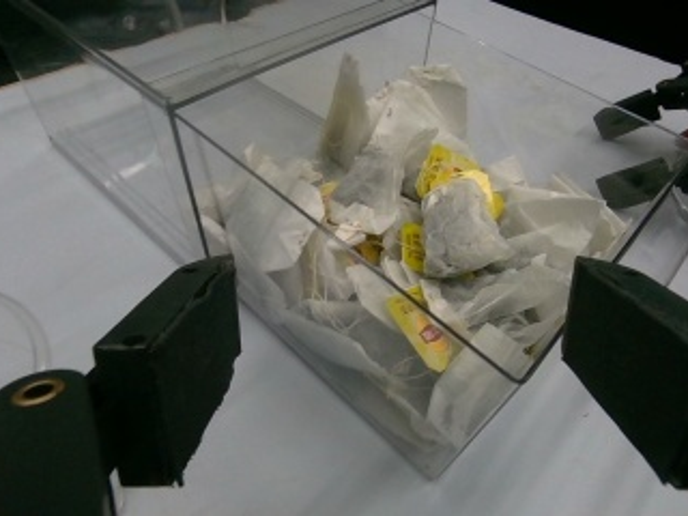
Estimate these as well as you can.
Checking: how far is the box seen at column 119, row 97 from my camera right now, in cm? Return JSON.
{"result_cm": 18.3}

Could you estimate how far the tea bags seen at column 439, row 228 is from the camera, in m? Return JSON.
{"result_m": 0.185}

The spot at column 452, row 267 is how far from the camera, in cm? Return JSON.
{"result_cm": 17.5}

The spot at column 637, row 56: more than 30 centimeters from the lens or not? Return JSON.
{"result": true}

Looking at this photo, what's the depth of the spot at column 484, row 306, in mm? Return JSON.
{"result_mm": 167}

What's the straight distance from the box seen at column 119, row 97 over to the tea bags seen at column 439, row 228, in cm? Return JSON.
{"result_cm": 13.6}

